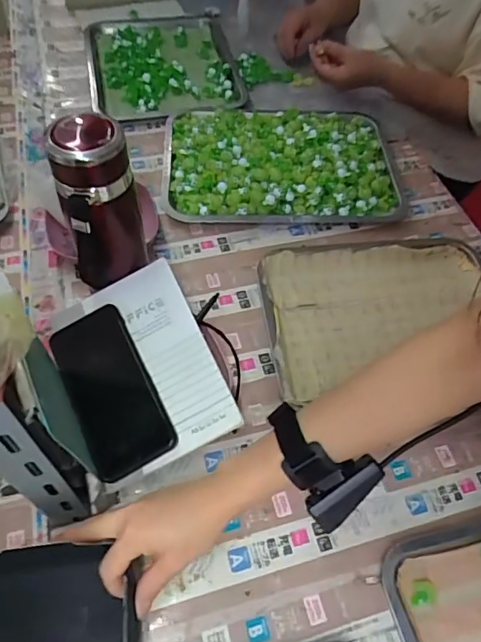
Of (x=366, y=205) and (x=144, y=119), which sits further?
(x=144, y=119)

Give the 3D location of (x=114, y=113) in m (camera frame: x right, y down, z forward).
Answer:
(-0.225, -0.370, 0.864)

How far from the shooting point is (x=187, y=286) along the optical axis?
0.626m

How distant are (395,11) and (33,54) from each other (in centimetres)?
69.0

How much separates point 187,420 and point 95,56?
0.827m

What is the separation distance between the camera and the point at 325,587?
0.459m

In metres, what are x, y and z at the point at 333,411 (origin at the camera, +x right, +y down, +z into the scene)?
(0.071, 0.069, 0.367)

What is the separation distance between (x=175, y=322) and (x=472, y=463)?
36.1 centimetres

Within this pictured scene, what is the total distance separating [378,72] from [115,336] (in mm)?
694

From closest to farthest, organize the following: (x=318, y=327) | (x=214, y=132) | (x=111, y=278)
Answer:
(x=111, y=278) → (x=318, y=327) → (x=214, y=132)

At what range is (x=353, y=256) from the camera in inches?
25.53

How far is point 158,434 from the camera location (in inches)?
17.67

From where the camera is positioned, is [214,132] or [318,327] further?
[214,132]

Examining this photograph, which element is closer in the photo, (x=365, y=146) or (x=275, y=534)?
(x=275, y=534)

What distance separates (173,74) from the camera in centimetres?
88.3

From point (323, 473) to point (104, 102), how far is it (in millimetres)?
799

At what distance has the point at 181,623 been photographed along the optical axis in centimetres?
43.5

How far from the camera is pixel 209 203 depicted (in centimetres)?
69.5

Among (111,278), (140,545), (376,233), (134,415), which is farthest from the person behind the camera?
(376,233)

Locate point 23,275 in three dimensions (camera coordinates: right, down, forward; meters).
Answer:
(-0.282, -0.059, 0.628)

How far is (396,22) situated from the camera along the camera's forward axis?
85.5 cm

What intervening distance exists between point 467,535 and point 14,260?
619 mm

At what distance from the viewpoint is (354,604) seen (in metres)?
0.454
